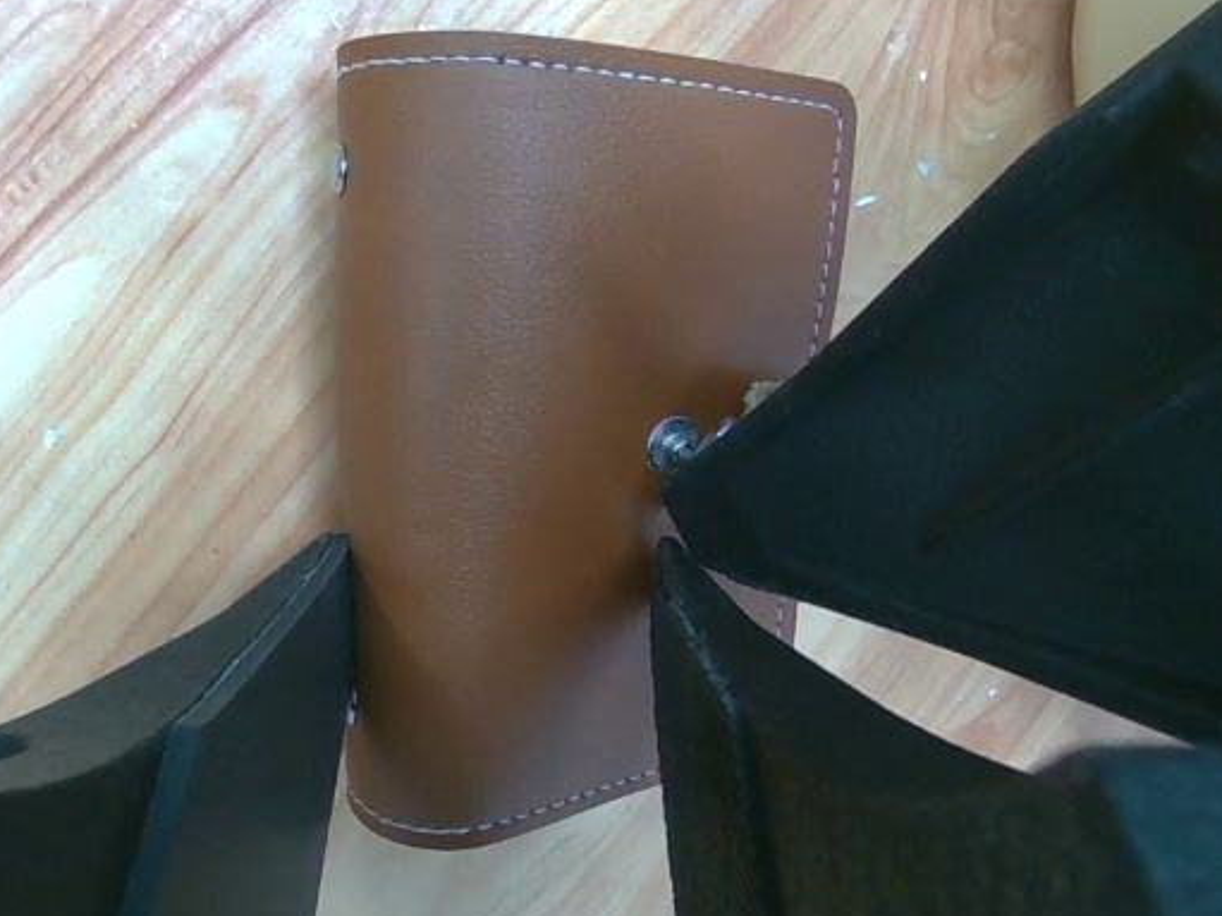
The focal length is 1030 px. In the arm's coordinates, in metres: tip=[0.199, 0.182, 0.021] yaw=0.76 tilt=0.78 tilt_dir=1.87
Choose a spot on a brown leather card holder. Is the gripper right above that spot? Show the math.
Brown leather card holder: at (599, 187)
Spot straight below the gripper: (495, 561)
Gap right in the picture ≈ 0.009 m
Gap up in the picture ≈ 0.053 m
Picture right, in the arm's axes = (cos(yaw), sin(yaw)) = (cos(0.76), sin(0.76)) = (0.725, 0.689)
Picture up, in the arm's axes = (-sin(yaw), cos(yaw)) = (-0.689, 0.725)
Move = gap right × picture right + gap up × picture up = 0.009 × (0.725, 0.689) + 0.053 × (-0.689, 0.725) = (-0.030, 0.045) m
New position = tip + move = (0.199, 0.182) + (-0.030, 0.045) = (0.169, 0.227) m
Distance to move = √((-0.030)² + 0.045²) = 0.054 m
Lined up (within 0.02 m)? 0.054 ≥ 0.02, so no
